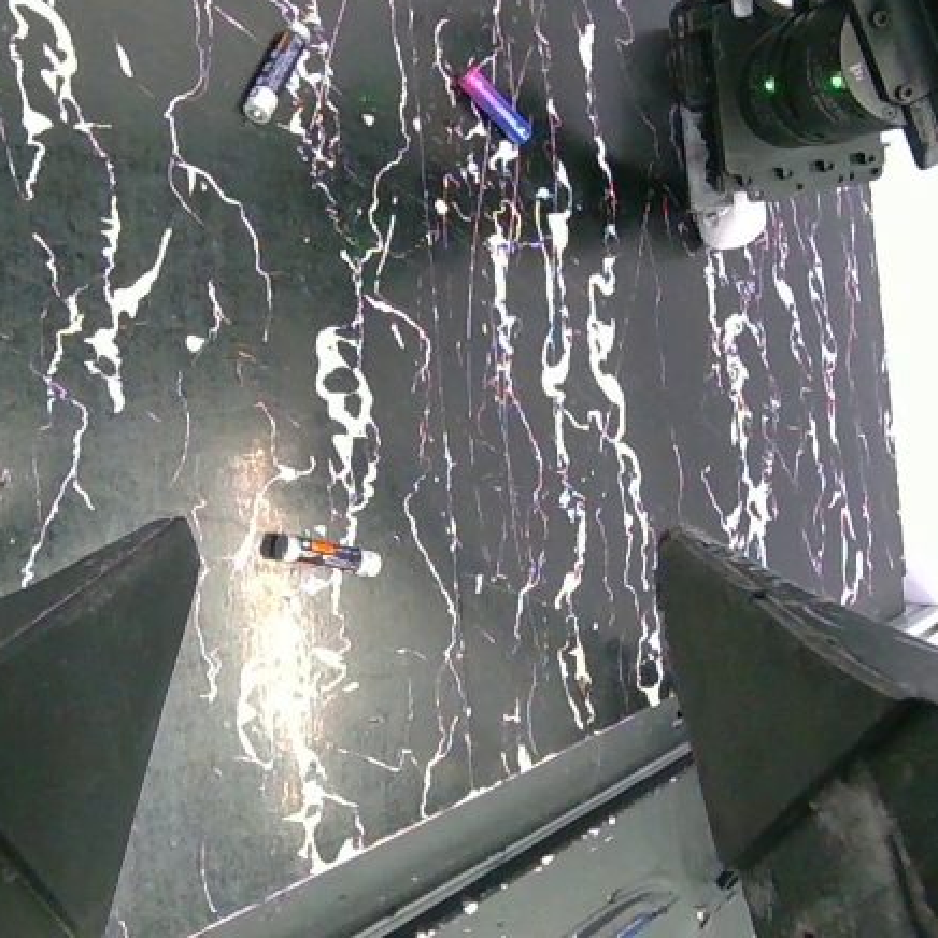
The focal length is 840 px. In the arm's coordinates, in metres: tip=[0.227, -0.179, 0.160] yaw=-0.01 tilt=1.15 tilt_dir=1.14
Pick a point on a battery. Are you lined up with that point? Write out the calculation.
Battery: pixel (287, 50)
Spot straight below the gripper: (99, 531)
Gap right in the image ≈ 0.054 m
Gap up in the image ≈ 0.178 m
Image right, in the arm's axes = (cos(yaw), sin(yaw)) = (cos(-0.01), sin(-0.01)) = (1.000, -0.010)
Image up, in the arm's axes = (-sin(yaw), cos(yaw)) = (0.010, 1.000)
Move = gap right × image right + gap up × image up = 0.054 × (1.000, -0.010) + 0.178 × (0.010, 1.000) = (0.056, 0.177) m
Goal = tip + move = (0.227, -0.179) + (0.056, 0.177) = (0.283, -0.002) m
Length of the move = √(0.056² + 0.177²) = 0.186 m
Lined up (within 0.02 m)? 0.186 ≥ 0.02, so no
